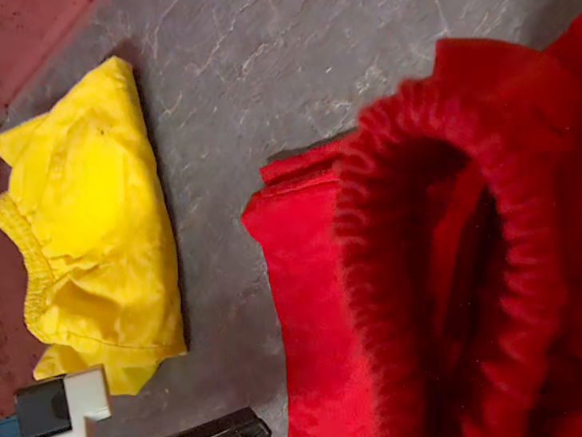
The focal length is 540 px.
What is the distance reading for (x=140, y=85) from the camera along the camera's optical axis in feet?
2.080

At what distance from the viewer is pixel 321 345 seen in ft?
1.468

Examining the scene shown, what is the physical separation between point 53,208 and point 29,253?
9.9 cm

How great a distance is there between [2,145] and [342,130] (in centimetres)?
48.3

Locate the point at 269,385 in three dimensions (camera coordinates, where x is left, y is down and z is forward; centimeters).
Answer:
(1.4, 14.0, 50.9)

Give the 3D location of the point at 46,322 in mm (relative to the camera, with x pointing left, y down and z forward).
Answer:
(250, 108, 704)

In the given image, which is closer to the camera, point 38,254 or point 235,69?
point 235,69

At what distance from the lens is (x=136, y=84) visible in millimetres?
639

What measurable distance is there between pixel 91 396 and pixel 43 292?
385mm

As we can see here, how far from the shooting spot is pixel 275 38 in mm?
477

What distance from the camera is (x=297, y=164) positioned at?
1.509 ft

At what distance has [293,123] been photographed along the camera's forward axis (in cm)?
46.6

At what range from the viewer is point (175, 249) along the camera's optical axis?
59.7cm

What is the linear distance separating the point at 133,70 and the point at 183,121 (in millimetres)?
99

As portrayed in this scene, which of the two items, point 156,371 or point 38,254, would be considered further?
point 38,254

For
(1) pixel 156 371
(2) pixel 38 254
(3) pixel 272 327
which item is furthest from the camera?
(2) pixel 38 254

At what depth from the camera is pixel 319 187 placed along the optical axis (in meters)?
0.431

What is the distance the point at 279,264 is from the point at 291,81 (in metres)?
0.142

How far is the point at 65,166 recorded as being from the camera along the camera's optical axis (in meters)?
0.654

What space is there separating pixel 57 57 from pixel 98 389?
49.1 cm

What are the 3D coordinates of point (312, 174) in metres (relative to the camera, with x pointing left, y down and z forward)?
(-0.021, -0.032, 0.444)

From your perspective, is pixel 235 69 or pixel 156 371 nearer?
pixel 235 69

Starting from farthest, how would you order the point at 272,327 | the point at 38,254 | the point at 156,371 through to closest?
the point at 38,254, the point at 156,371, the point at 272,327
